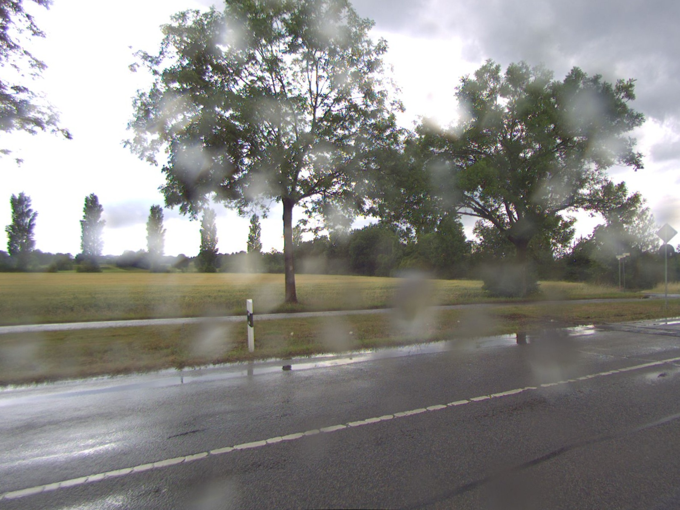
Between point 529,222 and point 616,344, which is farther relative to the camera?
point 529,222

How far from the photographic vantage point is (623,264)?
183 feet

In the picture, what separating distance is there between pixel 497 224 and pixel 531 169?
362 cm

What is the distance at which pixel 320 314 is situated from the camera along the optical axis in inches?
505

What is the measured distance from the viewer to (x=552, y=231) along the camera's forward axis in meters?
29.1

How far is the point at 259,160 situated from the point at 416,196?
37.3 ft

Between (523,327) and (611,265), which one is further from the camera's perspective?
(611,265)

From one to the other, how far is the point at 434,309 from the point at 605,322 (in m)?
5.15

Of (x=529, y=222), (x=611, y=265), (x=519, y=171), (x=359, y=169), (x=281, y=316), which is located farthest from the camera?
(x=611, y=265)

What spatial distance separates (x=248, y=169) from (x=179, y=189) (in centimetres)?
372

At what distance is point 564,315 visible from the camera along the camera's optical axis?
13553 millimetres

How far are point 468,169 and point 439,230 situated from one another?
10.0ft

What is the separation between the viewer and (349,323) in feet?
36.8

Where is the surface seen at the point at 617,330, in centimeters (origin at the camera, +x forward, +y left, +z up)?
(980, -663, -173)

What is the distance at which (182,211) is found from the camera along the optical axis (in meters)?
17.6

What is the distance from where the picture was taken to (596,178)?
76.7 ft

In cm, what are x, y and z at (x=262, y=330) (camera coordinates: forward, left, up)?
(1016, 188, -176)

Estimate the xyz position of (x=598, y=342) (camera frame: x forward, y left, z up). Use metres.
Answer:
(8.14, -5.13, -1.67)

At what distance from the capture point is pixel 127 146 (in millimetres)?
15816

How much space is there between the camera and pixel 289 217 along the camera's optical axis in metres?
18.0

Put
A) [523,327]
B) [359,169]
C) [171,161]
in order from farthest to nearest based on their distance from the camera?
[359,169] → [171,161] → [523,327]

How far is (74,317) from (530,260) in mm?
68338

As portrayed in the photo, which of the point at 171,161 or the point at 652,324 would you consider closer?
the point at 652,324
